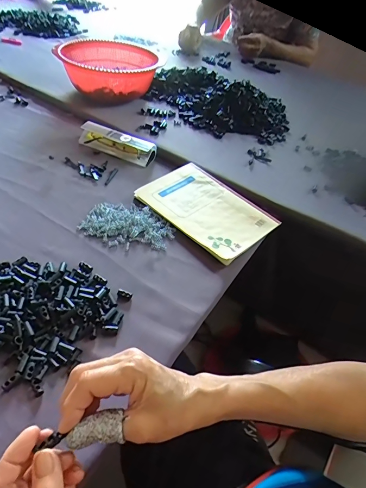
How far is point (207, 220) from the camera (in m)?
0.547
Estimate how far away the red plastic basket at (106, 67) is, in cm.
79.3
